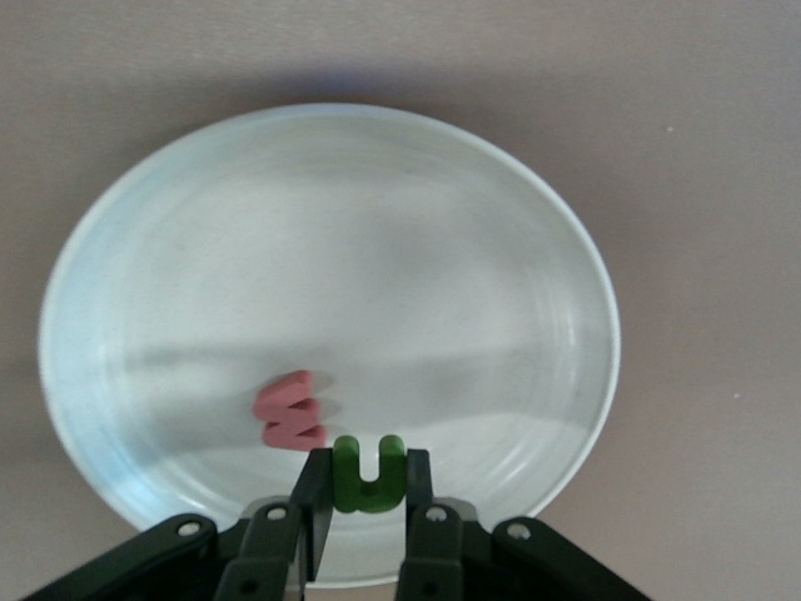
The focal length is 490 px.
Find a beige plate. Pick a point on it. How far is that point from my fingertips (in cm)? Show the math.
Where the fingertips would meet: pixel (371, 478), depth ≈ 16.4 cm
Beige plate: pixel (377, 251), depth ≈ 17.2 cm
Ahead = object depth - fingertip depth = 17.2 - 16.4 = 0.8 cm
Right of the fingertips ≈ 0.1 cm
Down from the fingertips ≈ -7.8 cm
Straight-line distance = √(ahead² + right² + down²) = √(0.8² + 0.1² + (-7.8)²) = 7.8 cm
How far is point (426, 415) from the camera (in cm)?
20.4
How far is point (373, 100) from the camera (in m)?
0.155
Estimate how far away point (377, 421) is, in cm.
20.2
